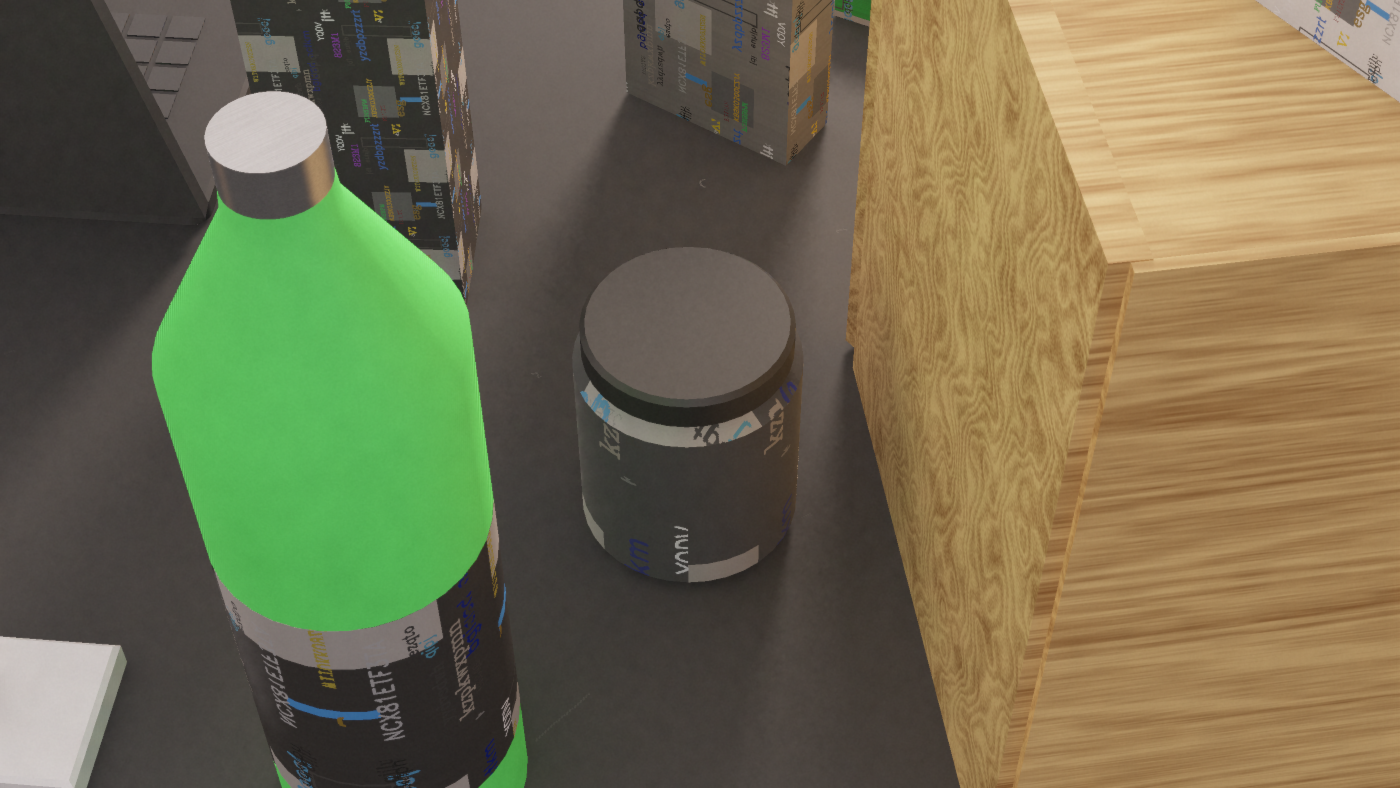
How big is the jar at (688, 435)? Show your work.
Physical span ≈ 12.9 cm
Opposite edges: (688, 247), (688, 581)
Apparent span = 581 - 247 = 334 px
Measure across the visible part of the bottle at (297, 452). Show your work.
Physical span ≈ 8.5 cm
Opposite edges: (181, 468), (483, 427)
Apparent span = √((483 - 181)² + (468 - 427)²) = 305 px
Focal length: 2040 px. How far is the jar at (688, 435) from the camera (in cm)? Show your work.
Depth = focal length · physical span / apparent span = 2040 · 12.9 / 334 = 78.8 cm
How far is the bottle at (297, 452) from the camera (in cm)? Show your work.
Depth = focal length · physical span / apparent span = 2040 · 8.5 / 305 = 56.9 cm
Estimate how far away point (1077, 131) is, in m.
0.52
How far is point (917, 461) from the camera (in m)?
0.75
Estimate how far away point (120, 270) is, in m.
0.91
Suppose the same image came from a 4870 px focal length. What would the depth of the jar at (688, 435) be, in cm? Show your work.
Depth = focal length · physical span / apparent span = 4870 · 12.9 / 334 = 188.1 cm
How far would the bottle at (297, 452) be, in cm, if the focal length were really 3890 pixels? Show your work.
Depth = focal length · physical span / apparent span = 3890 · 8.5 / 305 = 108.4 cm
